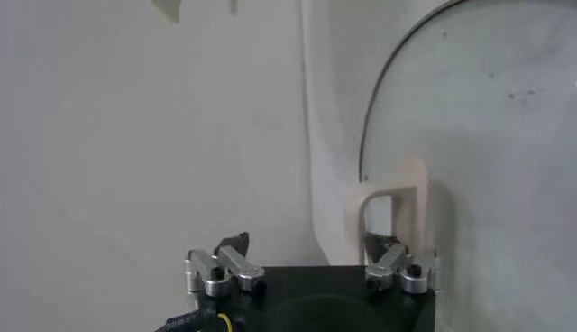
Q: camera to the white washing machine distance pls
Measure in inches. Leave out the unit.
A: 6.7
